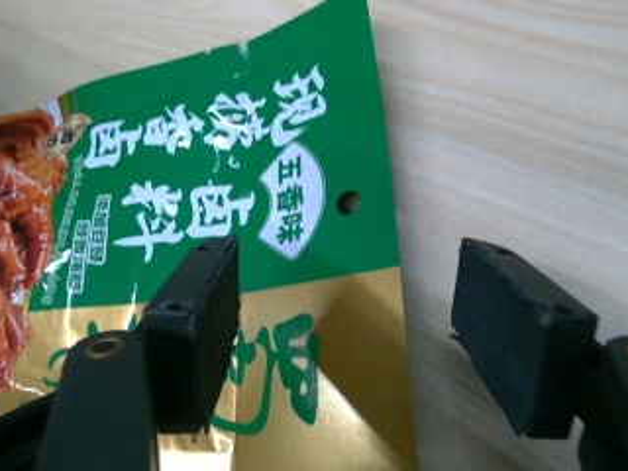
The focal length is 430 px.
1. Could you estimate how far the packet @ (183, 177) is from the camera? No need to be exact.
roughly 6 inches
